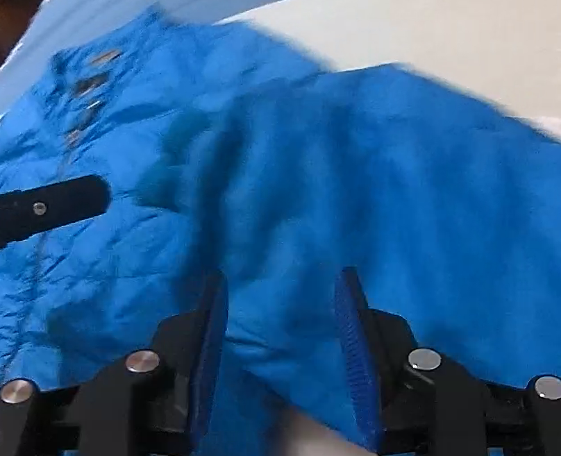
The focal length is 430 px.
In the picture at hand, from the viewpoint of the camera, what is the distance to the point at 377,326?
93mm

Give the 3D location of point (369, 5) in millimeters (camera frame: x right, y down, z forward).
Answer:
(65, -160, 277)

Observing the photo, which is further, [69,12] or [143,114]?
[69,12]

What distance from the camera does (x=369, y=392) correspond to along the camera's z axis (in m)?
0.079

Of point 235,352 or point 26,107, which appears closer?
point 235,352

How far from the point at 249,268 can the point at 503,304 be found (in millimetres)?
121

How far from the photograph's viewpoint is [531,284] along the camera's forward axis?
158 millimetres

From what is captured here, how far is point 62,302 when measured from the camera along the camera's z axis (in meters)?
0.283

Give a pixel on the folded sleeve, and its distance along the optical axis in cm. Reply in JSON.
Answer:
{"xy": [453, 212], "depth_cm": 17.6}

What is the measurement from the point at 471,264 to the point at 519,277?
23 mm

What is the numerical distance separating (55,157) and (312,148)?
0.281 meters

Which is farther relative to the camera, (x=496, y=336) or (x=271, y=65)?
(x=271, y=65)

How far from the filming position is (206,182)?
234 mm

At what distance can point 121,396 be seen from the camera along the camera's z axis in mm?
70

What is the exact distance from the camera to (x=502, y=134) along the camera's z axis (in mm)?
179

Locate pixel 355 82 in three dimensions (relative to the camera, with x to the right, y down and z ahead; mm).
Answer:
(42, -79, 223)

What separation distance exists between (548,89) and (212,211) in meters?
0.203

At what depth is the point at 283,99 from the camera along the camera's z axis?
233 millimetres
